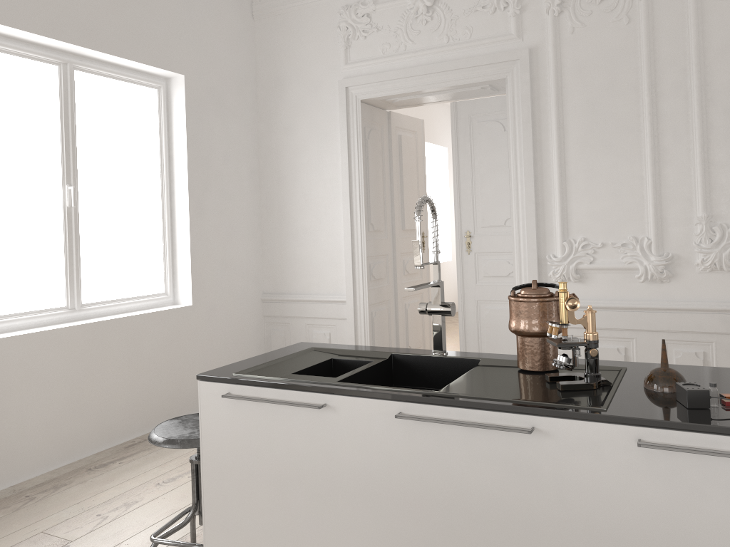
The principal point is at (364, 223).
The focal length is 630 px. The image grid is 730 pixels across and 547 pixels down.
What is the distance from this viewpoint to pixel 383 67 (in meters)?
5.04

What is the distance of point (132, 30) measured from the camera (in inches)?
174

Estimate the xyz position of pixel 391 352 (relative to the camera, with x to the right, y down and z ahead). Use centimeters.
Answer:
(10, 48, 233)

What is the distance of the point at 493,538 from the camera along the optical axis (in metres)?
1.63

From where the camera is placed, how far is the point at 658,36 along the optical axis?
410 cm

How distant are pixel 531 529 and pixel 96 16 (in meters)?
3.99

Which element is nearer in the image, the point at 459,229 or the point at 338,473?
the point at 338,473

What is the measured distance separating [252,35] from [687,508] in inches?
201

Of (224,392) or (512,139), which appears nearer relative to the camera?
(224,392)

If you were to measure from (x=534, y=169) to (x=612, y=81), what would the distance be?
0.77 metres

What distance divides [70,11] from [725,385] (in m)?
4.05

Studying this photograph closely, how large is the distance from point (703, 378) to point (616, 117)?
9.09 feet

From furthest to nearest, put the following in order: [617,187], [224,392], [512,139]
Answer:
[512,139] → [617,187] → [224,392]

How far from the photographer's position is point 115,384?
4.18 m

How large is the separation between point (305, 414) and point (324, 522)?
0.32 meters

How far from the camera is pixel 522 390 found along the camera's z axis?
176 cm

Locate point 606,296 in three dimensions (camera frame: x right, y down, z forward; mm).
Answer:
(1632, 498, 4261)

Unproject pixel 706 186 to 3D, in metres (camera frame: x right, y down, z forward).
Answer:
(2.15, -0.23, 3.96)

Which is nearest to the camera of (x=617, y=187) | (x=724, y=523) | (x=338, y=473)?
(x=724, y=523)

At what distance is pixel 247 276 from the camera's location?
543 centimetres

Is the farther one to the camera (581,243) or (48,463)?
(581,243)

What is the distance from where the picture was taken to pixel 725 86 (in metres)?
3.92

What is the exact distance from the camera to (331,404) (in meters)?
1.86
